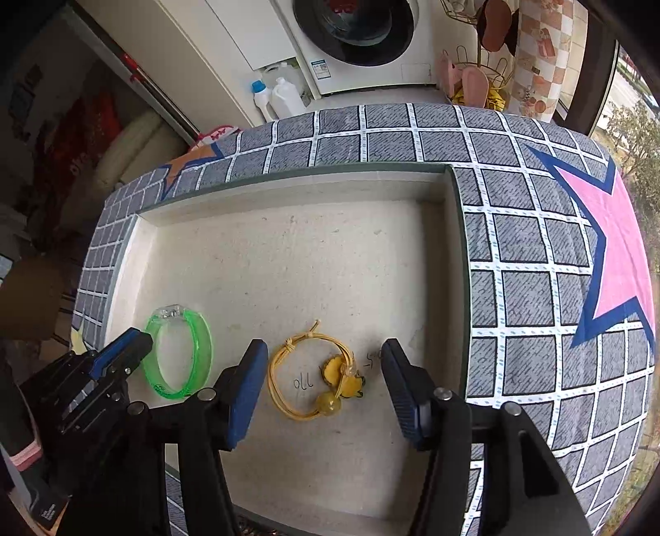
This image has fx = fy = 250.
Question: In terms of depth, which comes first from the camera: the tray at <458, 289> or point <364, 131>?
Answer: tray at <458, 289>

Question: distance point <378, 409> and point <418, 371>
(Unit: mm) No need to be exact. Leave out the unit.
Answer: 49

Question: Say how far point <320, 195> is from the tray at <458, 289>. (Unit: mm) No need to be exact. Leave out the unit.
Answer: 107

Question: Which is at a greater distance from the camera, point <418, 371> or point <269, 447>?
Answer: point <269, 447>

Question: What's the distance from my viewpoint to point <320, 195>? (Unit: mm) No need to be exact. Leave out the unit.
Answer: 166

